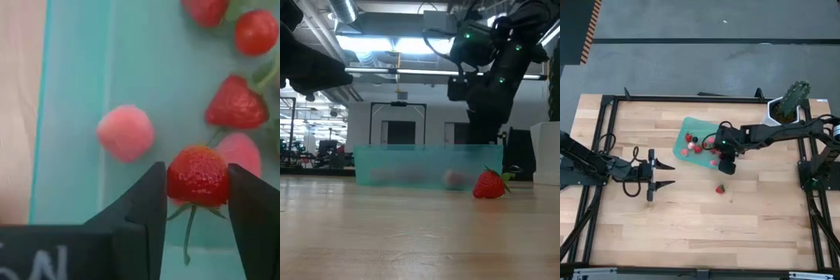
Q: State the distance between the gripper fingertips and the red strawberry near (x=197, y=175). I need it in centimeters. Round it.
A: 2 cm
